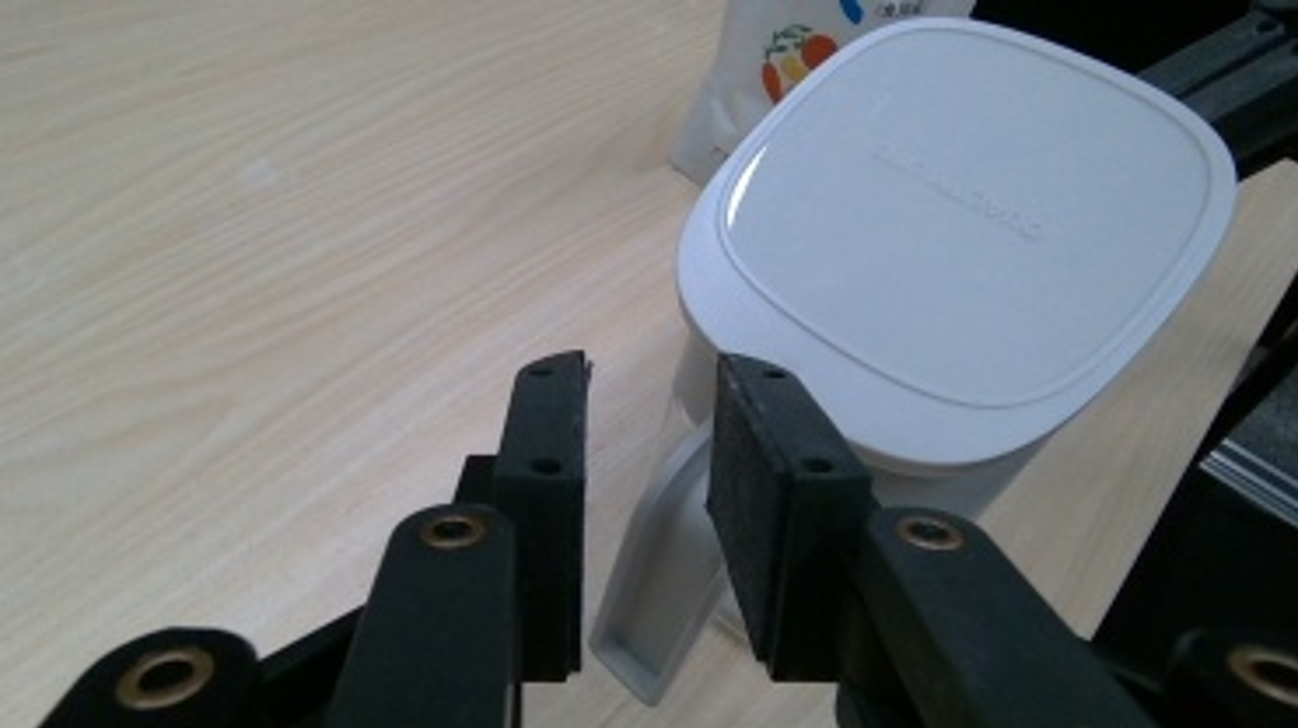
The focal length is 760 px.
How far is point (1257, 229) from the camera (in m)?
0.37
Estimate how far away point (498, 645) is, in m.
0.06
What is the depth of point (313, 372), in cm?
25.5
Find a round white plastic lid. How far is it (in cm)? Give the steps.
Location: (960, 218)
Endpoints: (784, 102), (1126, 359)
Apparent size = sqrt((1126 - 784)^2 + (359 - 102)^2) = 428 px
Real size: about 7.8 cm
Depth = focal length * real size / apparent size = 760 * 7.8 / 428 = 13.9 cm
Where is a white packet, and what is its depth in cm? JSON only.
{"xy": [739, 96], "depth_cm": 30.2}
